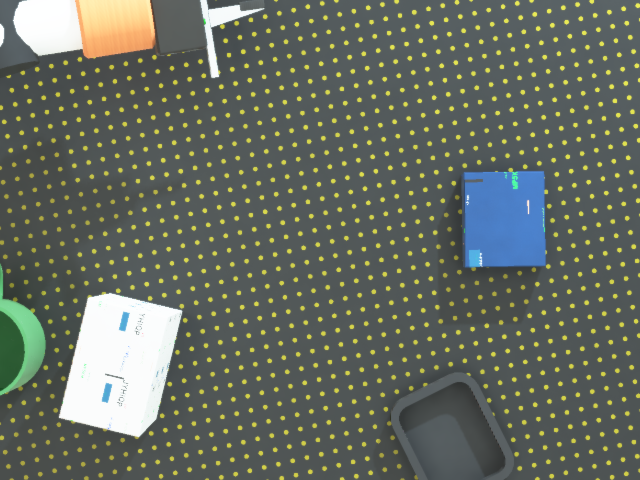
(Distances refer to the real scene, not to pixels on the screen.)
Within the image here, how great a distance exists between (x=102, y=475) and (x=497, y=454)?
1.145ft

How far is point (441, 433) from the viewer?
6.074ft

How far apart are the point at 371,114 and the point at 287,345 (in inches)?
8.55

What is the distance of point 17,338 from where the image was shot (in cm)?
185.1

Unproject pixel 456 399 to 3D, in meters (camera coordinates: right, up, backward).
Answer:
(0.120, -0.141, -1.851)

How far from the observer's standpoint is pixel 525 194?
1825 mm

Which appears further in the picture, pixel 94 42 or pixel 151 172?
pixel 151 172

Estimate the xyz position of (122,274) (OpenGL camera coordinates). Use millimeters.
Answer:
(-174, -30, -1855)

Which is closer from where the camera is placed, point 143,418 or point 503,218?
point 143,418

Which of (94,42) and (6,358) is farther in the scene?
(6,358)

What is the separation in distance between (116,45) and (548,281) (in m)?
0.44

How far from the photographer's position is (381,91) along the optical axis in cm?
185.6

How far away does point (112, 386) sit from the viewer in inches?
65.92

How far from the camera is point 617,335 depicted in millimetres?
1855

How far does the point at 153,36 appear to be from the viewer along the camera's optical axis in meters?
1.72

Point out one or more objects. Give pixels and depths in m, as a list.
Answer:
- tray [451, 432]: 1.851 m

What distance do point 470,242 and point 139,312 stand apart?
31.8 centimetres

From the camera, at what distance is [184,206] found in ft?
6.09
